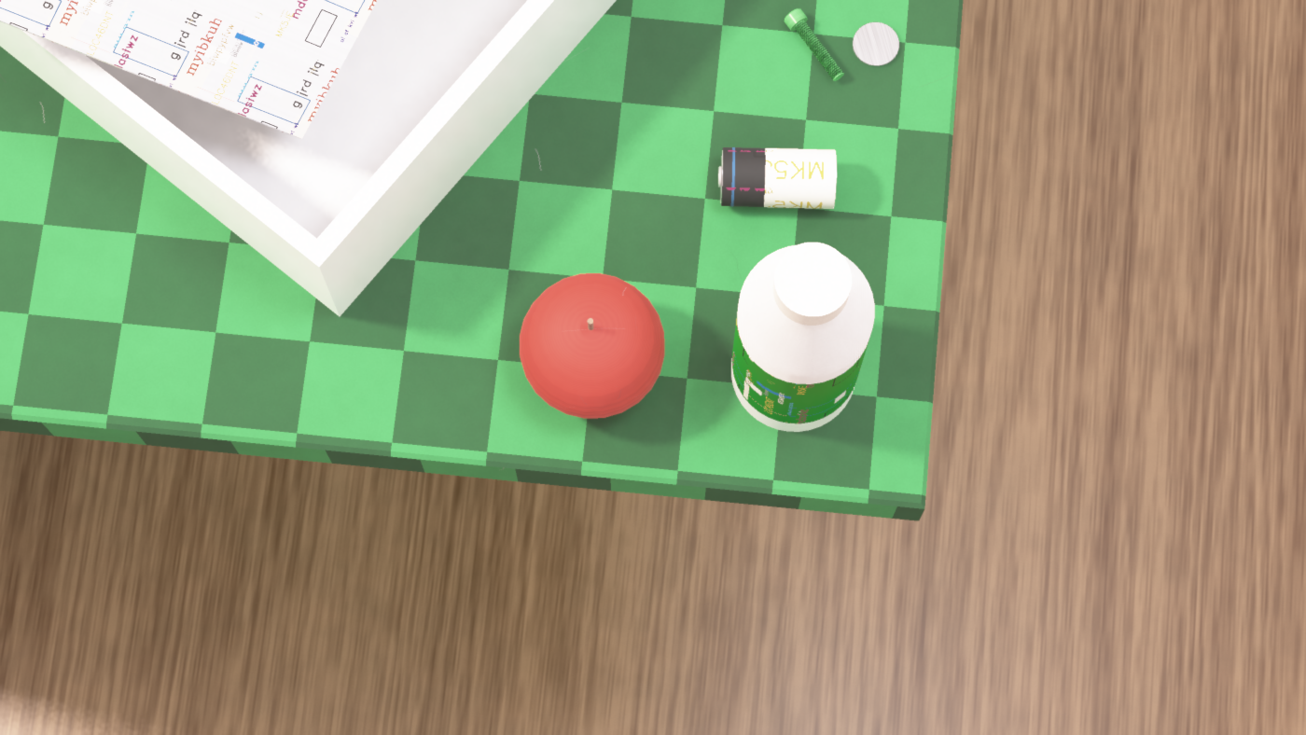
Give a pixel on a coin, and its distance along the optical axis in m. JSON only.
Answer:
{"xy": [875, 44], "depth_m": 1.190}

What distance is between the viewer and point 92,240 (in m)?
1.17

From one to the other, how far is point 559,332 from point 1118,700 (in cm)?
91.5

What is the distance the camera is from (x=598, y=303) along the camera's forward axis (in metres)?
1.10

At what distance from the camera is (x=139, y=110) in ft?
3.62

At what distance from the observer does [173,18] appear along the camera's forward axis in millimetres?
1084

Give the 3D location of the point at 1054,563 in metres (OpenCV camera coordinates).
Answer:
(0.293, 0.143, 1.921)

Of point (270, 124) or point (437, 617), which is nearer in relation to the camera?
point (270, 124)

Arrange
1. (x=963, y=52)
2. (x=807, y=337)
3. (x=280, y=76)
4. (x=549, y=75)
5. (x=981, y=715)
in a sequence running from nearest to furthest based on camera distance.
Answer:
(x=807, y=337) → (x=280, y=76) → (x=549, y=75) → (x=981, y=715) → (x=963, y=52)

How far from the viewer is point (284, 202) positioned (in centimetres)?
116.9

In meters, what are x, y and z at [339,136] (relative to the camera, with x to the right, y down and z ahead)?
(-0.140, -0.103, 1.177)

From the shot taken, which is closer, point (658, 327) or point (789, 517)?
point (658, 327)

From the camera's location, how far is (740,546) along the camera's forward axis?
75.75 inches

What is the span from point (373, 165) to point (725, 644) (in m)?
0.81

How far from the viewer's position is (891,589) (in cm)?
191.6

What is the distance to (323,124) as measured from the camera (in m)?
1.18

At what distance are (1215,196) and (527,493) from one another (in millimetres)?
567

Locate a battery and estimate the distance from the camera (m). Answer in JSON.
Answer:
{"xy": [778, 177], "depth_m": 1.149}

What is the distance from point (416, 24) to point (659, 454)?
22.7cm
